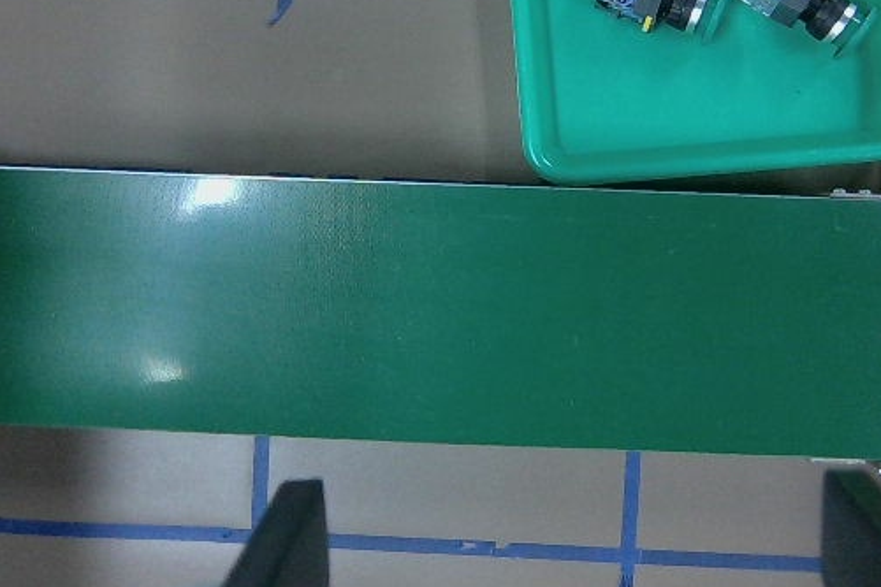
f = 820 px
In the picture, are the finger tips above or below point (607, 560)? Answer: above
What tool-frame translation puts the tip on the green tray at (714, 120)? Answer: 4.8 inches right, 2.6 inches up, 15.1 inches forward
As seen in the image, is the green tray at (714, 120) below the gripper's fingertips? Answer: no
